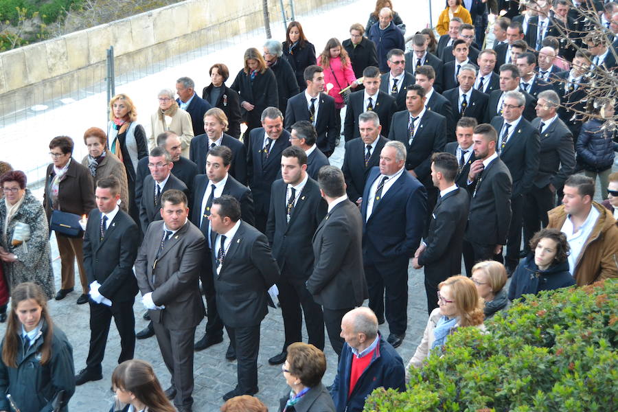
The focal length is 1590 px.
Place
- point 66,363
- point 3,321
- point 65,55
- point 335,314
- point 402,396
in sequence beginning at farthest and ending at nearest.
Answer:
point 65,55
point 3,321
point 335,314
point 66,363
point 402,396

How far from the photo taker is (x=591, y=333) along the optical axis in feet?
29.5

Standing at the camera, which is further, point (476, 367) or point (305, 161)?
point (305, 161)

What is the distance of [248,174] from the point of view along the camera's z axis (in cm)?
1969

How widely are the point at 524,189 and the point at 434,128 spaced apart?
151 centimetres

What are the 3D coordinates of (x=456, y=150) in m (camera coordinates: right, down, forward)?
(1.69, -0.63, 18.17)

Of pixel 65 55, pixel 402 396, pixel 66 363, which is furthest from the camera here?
pixel 65 55

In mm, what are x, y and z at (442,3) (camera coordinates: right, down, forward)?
(3440, -5209, 41062)

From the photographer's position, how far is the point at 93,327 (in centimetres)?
1580

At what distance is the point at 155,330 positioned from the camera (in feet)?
49.4

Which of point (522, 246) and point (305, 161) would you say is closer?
point (305, 161)

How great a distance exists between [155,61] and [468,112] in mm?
8978

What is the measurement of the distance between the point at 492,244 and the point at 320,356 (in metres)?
6.29

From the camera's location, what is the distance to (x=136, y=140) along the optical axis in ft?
65.7

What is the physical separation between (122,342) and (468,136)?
4.56 meters

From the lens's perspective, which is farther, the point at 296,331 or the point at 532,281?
the point at 296,331

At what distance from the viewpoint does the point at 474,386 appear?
851 cm

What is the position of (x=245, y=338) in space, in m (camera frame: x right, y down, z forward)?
(-0.59, 1.23, 14.75)

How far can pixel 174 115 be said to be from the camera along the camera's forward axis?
20.7 m

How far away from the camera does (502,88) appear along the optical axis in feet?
67.1

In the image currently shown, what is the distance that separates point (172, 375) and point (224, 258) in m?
1.42

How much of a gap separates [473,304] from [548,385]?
3.85 meters

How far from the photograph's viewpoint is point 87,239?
52.3ft
